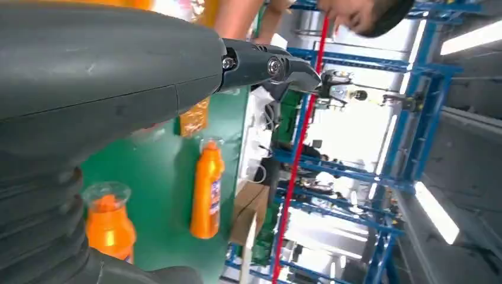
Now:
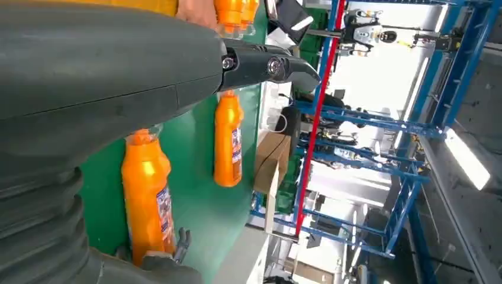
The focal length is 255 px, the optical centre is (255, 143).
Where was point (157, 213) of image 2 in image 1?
hidden
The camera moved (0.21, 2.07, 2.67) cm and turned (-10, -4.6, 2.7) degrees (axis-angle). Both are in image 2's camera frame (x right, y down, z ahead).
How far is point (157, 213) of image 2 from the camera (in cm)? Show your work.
Match in image 1: hidden, so can't triangulate
Depth ≈ 38.8 cm
